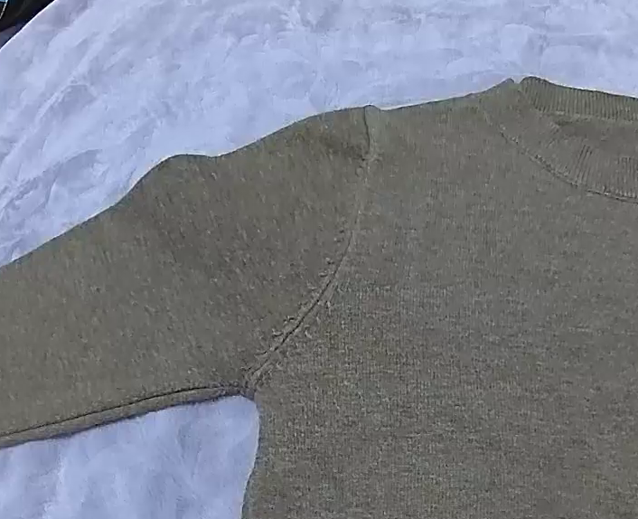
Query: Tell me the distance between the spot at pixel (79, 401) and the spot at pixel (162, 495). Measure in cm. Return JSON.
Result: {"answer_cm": 7.6}
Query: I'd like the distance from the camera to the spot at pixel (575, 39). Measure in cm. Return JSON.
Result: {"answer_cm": 36.2}
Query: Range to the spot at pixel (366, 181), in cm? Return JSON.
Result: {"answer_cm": 32.8}
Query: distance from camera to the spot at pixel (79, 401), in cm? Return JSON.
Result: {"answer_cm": 29.5}
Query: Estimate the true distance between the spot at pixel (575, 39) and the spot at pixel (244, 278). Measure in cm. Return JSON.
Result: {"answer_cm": 29.2}
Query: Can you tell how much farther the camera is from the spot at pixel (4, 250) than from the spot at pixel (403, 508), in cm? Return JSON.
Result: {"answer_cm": 13.7}
